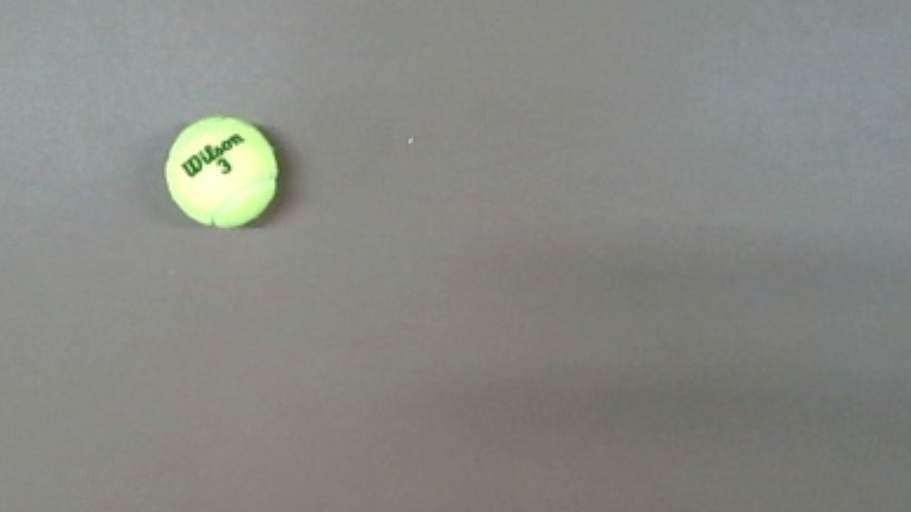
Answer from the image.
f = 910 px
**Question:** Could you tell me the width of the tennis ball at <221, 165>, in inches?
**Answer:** Around 2.6 inches.

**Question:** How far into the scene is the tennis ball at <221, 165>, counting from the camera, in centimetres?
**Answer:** Around 54.8 centimetres.

